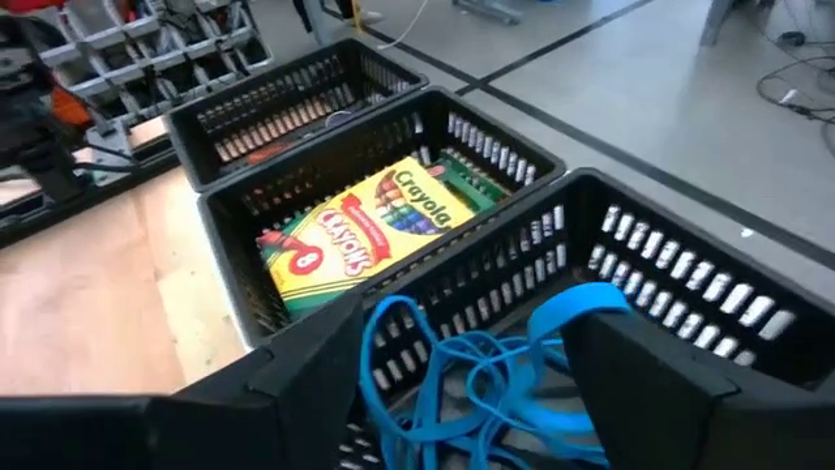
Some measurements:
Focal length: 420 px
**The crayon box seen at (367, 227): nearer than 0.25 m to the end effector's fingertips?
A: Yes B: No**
A

